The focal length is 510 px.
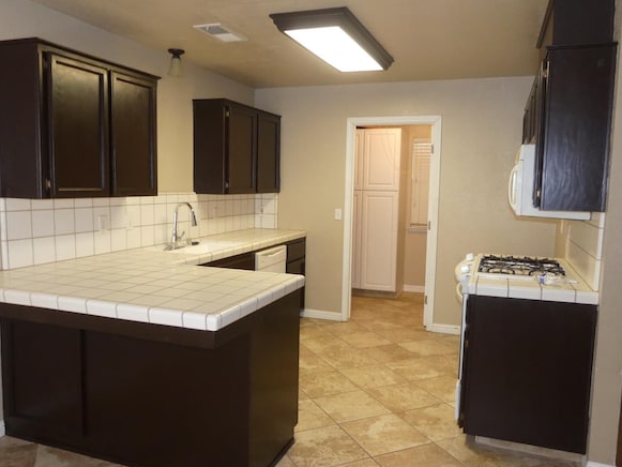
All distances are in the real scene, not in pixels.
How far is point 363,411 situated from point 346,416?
0.43 feet

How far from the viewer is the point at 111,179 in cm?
301

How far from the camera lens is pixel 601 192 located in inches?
96.6

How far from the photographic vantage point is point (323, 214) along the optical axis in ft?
17.4

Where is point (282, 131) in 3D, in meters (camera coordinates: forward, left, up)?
(5.36, 0.30, 1.06)

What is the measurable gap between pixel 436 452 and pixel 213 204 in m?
2.88

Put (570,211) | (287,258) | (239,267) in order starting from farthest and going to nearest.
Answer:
1. (287,258)
2. (239,267)
3. (570,211)

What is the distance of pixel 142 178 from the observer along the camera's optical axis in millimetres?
3263

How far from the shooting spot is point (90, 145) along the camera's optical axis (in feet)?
9.28

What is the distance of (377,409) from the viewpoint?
3248 millimetres

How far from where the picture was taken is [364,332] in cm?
495

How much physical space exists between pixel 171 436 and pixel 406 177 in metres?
4.92

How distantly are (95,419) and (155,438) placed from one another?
36 cm

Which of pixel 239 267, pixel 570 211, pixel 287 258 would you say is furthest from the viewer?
pixel 287 258

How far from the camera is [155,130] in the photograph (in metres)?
3.33

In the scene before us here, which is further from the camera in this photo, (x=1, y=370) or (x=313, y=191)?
(x=313, y=191)

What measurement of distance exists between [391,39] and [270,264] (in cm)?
207

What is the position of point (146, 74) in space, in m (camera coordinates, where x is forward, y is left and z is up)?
(3.19, 1.02, 0.99)

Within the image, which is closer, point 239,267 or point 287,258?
point 239,267

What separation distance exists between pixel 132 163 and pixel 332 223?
8.30 ft

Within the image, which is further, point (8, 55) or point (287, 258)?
point (287, 258)

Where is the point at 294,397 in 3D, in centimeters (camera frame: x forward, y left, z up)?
(276, 9, -88)

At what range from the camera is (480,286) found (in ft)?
8.71
